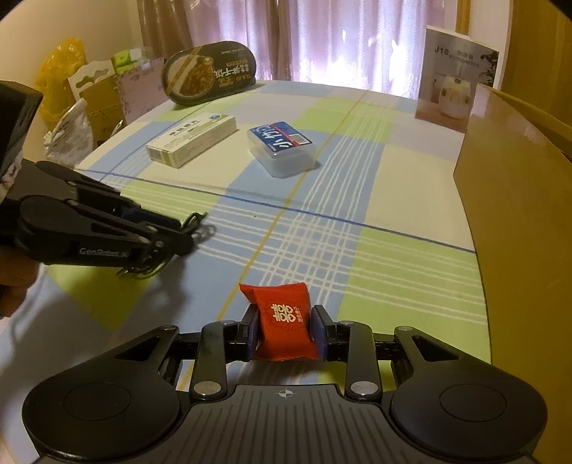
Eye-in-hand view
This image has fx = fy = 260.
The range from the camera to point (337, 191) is 10.6 inches.
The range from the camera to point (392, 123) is 15.3 inches.
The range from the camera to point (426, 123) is 15.7 inches.
